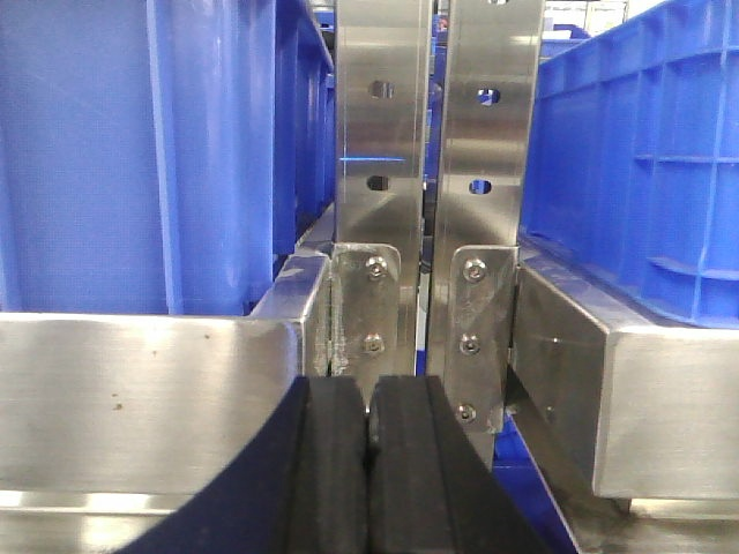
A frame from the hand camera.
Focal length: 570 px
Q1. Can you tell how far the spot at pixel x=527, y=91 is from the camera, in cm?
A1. 31.6

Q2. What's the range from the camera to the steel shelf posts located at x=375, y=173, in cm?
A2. 31.9

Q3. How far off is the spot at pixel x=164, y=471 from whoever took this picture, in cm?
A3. 22.3

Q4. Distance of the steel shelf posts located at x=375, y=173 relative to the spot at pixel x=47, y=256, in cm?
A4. 16.7

